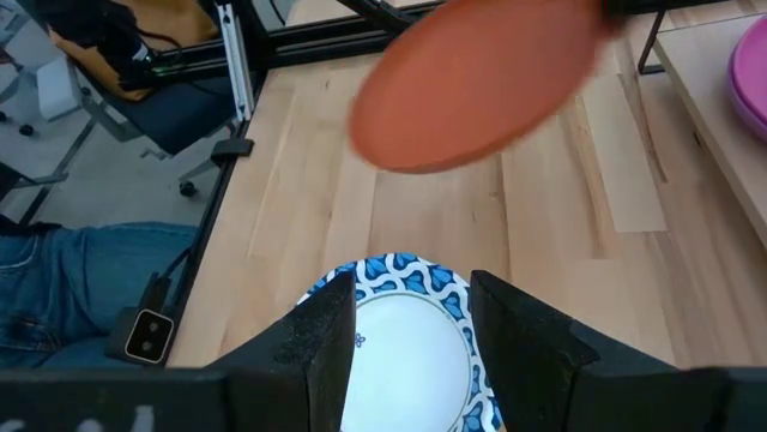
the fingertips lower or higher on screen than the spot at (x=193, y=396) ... Higher
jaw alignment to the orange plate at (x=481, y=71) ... Right 2.3in / up 2.2in
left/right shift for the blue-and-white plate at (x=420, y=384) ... Right 0.8in
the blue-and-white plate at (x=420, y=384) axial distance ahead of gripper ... 6.0in
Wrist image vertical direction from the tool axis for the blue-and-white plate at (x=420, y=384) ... Down
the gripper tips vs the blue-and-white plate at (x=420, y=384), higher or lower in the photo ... Higher
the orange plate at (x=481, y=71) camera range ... 10.8in
